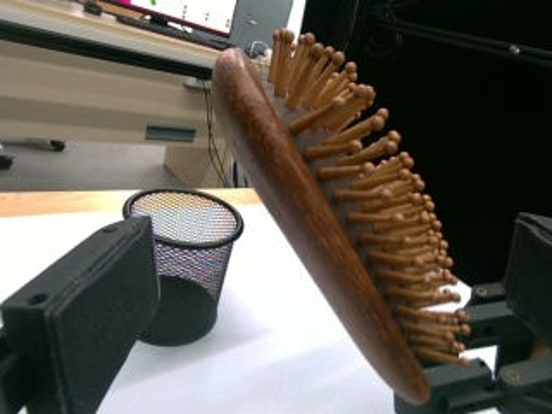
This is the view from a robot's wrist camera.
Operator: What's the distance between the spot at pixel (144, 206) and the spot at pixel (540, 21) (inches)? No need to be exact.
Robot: That's roughly 49 inches.
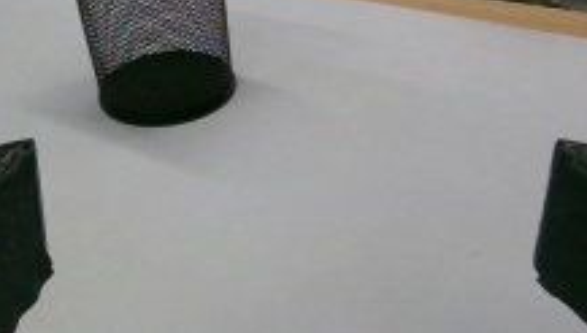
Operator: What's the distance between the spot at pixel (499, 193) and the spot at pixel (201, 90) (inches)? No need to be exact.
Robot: That's roughly 6 inches.
